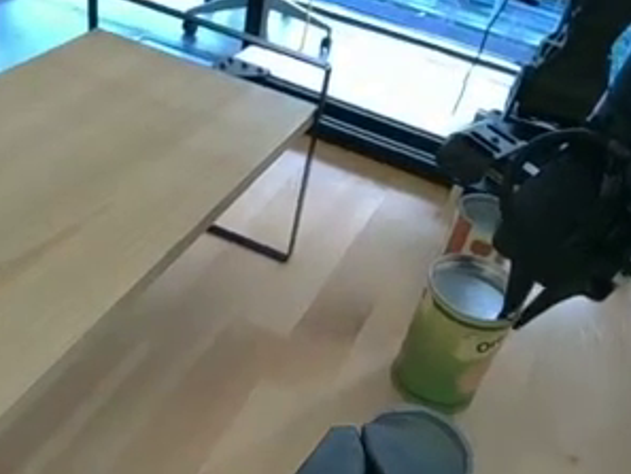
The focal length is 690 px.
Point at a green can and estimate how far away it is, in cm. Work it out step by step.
Location: (455, 336)
Edges: (414, 316), (497, 349)
Apparent size = √((497 − 414)² + (349 − 316)²) = 89 px
Real size ≈ 6.0 cm
Distance = focal length × real size / apparent size = 690 × 6.0 / 89 = 46.5 cm
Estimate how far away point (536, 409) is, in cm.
53.4
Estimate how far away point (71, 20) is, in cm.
282.5
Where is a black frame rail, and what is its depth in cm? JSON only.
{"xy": [285, 256], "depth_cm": 61.6}
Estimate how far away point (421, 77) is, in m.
2.745
